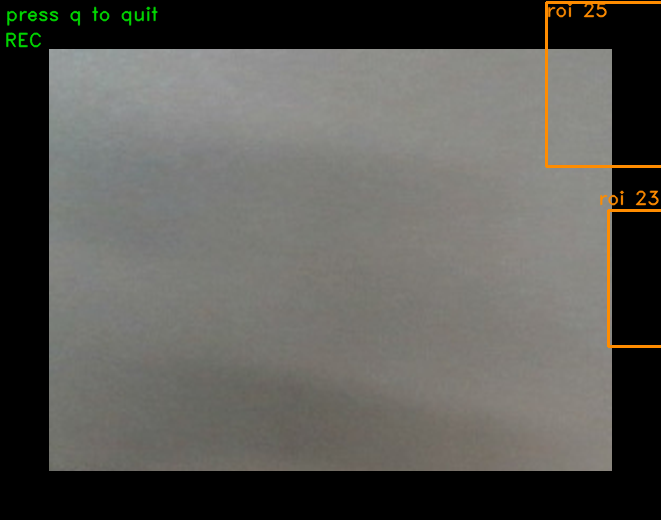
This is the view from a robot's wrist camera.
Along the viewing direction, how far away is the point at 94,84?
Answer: about 29 cm
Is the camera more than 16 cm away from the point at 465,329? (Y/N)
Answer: Y
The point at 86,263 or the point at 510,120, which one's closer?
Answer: the point at 510,120
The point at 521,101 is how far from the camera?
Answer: about 26 cm
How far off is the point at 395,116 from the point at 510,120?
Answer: about 4 cm
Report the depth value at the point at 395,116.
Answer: about 27 cm
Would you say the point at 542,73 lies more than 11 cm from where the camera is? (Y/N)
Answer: Y
